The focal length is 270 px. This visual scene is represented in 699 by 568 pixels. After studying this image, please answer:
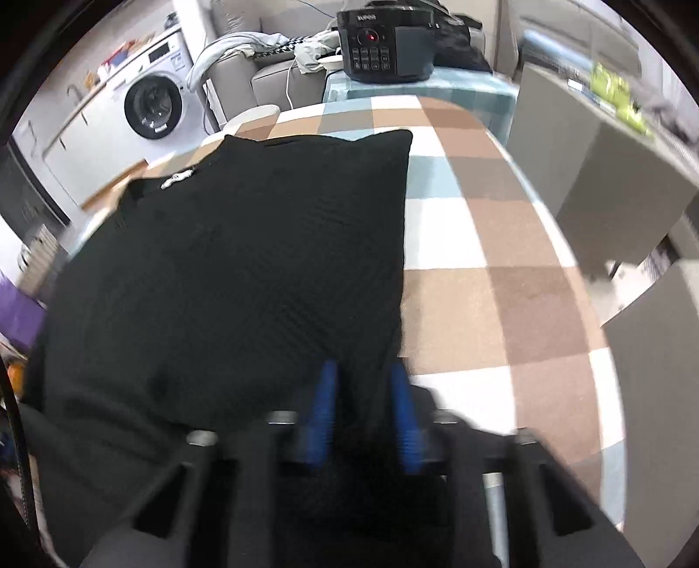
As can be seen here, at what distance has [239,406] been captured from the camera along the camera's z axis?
0.130 m

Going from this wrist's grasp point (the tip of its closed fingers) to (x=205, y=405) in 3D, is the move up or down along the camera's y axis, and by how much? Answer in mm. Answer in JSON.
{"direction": "down", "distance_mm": 27}

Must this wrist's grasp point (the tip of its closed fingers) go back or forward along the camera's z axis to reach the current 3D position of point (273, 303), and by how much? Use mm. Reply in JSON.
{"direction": "forward", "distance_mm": 24}

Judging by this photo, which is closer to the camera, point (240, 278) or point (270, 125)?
point (240, 278)

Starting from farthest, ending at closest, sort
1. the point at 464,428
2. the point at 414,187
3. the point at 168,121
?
the point at 168,121, the point at 414,187, the point at 464,428

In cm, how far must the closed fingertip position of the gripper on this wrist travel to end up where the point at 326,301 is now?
4.6

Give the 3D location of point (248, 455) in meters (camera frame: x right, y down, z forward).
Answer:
(-0.031, 0.042, 0.059)

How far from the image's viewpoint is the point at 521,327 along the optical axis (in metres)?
0.143

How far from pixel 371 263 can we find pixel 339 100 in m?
0.760

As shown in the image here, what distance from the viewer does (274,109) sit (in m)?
1.059

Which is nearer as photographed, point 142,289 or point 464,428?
point 464,428

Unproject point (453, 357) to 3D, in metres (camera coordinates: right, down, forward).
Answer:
(0.052, 0.032, 0.140)

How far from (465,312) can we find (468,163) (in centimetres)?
16.2

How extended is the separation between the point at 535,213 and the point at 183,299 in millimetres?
292

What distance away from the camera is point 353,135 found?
260mm

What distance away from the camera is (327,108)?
0.313m

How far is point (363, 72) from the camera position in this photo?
0.591 metres

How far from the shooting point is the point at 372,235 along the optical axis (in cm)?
16.5

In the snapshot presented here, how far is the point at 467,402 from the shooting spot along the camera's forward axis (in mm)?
128

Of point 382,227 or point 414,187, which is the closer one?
point 382,227

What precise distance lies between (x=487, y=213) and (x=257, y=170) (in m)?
0.219

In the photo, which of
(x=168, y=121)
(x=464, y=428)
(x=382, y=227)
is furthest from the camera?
(x=168, y=121)

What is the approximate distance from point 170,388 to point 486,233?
9.77 inches

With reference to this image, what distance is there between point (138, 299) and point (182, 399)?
0.109 m

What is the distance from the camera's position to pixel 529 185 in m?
0.202

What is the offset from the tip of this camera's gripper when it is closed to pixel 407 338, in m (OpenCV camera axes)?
(0.026, -0.015, 0.019)

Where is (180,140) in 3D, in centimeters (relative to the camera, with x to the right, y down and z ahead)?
(-134.0, -120.1, 138.0)
